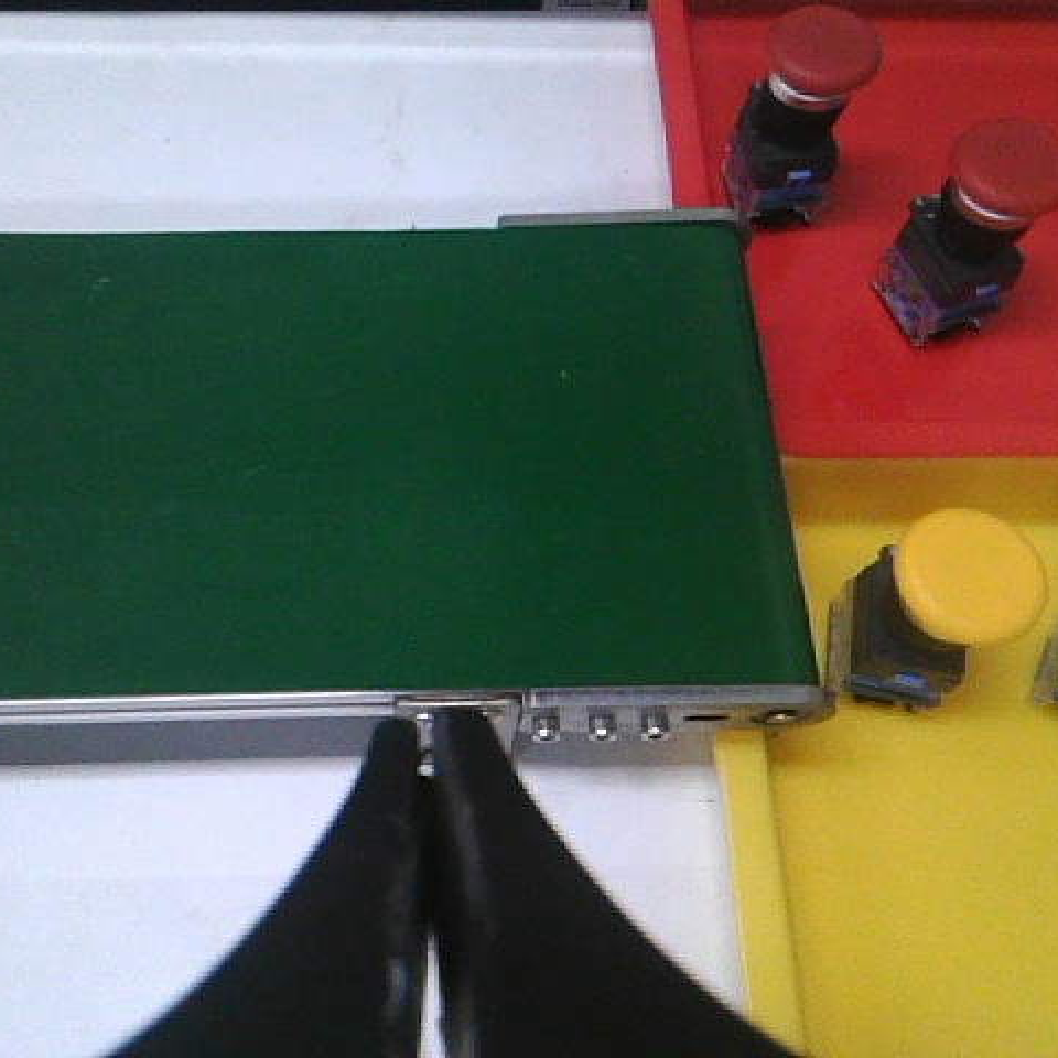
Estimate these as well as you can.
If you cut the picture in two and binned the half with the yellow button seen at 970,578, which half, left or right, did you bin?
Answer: right
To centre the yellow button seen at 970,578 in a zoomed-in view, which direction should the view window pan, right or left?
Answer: right
